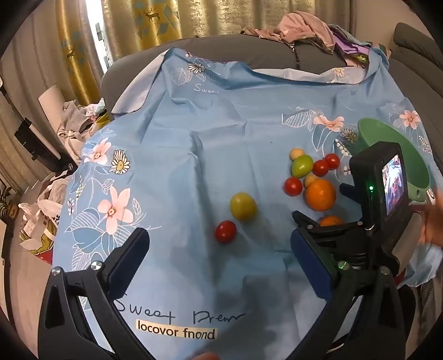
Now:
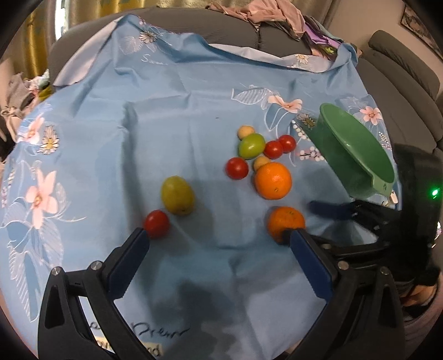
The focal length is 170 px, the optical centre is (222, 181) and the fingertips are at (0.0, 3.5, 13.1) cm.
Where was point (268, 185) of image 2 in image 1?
[316, 198]
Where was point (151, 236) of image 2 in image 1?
[221, 241]
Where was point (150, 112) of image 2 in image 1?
[213, 140]
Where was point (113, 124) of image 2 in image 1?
[182, 150]
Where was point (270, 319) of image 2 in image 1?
[313, 315]
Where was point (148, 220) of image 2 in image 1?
[219, 229]
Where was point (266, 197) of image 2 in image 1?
[315, 209]
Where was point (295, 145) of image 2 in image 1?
[339, 162]
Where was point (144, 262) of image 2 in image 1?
[213, 262]
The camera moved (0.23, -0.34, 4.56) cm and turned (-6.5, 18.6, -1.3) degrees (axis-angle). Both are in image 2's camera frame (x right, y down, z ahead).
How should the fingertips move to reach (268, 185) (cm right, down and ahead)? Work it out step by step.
Match in image 1: (316, 198)
Lens distortion: too large to triangulate
Depth by eye ≈ 18.7 cm
Right of the camera ≈ 5.2 cm
Down from the camera ≈ 0.5 cm
From the fingertips = (right, down, depth) − fingertips = (5.2, 0.5, 18.7) − (0.0, 3.5, 13.1) = (5.2, -3.0, 5.6) cm
Between the fingers? no
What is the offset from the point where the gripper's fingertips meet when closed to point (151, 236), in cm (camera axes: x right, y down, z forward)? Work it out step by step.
Match in image 1: (221, 241)
Lens distortion: too large to triangulate
Depth by eye ≈ 14.8 cm
Right of the camera ≈ -6.8 cm
Down from the camera ≈ 5.4 cm
From the fingertips = (right, down, depth) − fingertips = (-6.8, 5.4, 14.8) − (0.0, 3.5, 13.1) = (-6.8, 1.9, 1.7) cm
Between the fingers? no
